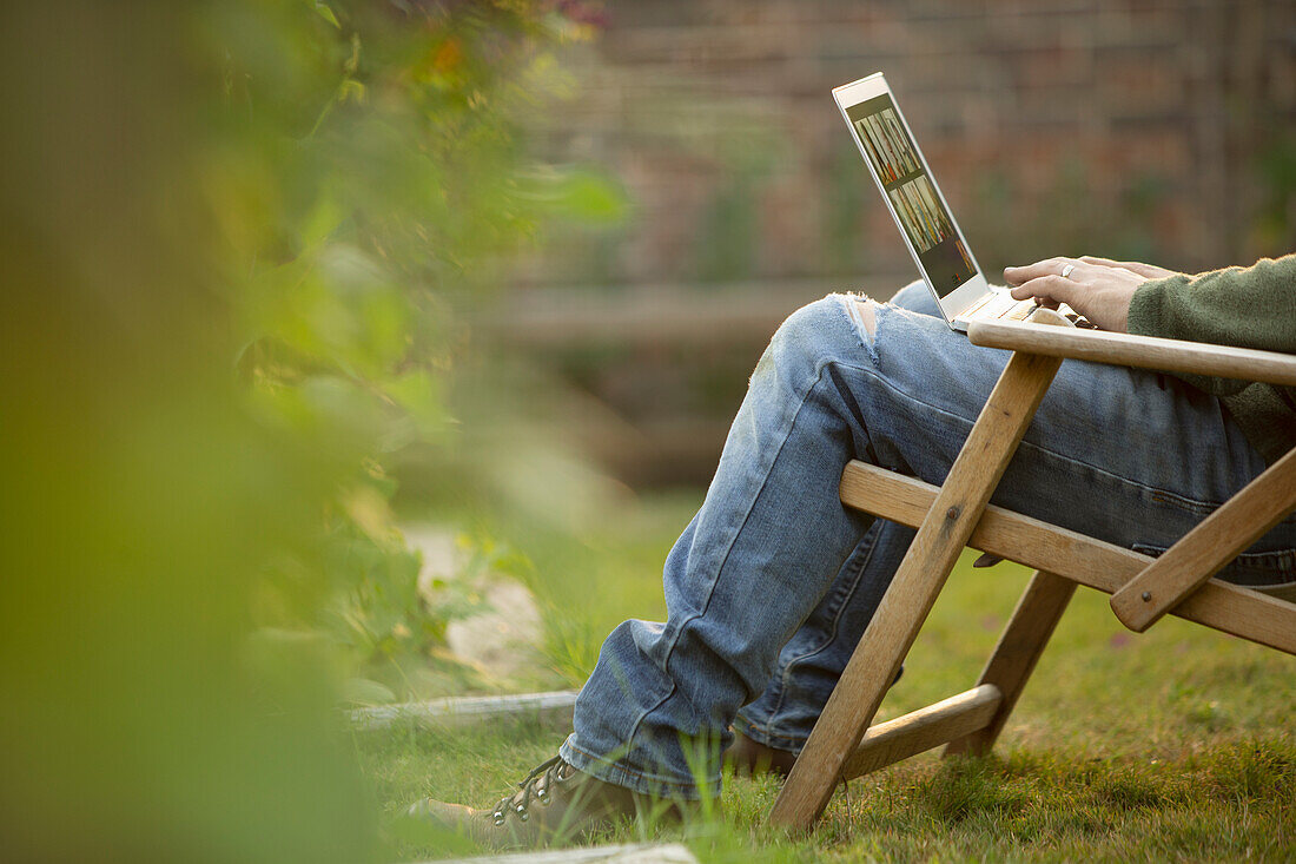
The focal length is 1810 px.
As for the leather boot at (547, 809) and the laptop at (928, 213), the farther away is the laptop.
